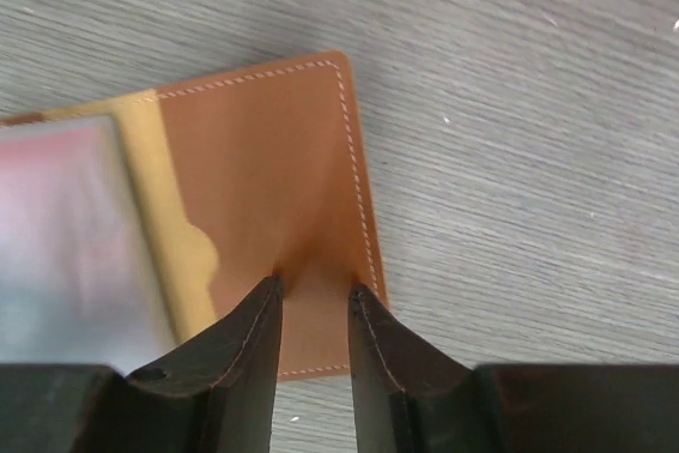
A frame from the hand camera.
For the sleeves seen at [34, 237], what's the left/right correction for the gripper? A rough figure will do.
Left by 90 mm.
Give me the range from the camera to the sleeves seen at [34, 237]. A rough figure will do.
150 mm.
